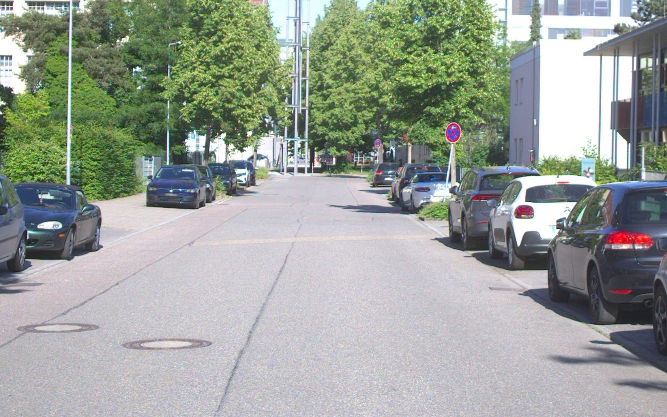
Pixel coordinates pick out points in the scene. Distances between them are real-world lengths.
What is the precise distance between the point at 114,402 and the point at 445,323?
18.9ft

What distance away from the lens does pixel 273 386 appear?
32.2ft

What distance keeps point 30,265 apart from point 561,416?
12.4m

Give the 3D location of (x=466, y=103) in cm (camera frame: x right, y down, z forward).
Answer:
(399, -313, 4061)

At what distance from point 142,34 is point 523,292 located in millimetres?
58650

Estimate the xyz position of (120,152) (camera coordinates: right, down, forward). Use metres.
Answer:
(-7.82, -2.05, 49.63)

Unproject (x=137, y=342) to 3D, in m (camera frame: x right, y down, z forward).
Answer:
(-1.75, 1.19, 12.14)

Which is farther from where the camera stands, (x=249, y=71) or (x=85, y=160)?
(x=249, y=71)

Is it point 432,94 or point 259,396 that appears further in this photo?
point 432,94

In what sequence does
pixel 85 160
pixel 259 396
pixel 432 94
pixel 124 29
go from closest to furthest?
pixel 259 396, pixel 432 94, pixel 85 160, pixel 124 29

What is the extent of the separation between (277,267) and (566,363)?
34.7 ft

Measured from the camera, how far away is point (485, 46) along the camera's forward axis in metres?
40.4

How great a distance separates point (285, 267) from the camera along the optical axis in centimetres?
2150

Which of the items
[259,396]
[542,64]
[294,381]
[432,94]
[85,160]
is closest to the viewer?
[259,396]

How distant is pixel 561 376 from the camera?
10.6 m

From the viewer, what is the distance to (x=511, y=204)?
927 inches

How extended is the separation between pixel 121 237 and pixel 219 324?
52.1ft

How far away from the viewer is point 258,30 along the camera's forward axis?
2247 inches

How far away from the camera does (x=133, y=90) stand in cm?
7090

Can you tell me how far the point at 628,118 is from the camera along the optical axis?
202 feet

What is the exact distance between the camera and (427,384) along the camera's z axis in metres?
9.95

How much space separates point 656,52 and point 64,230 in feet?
150
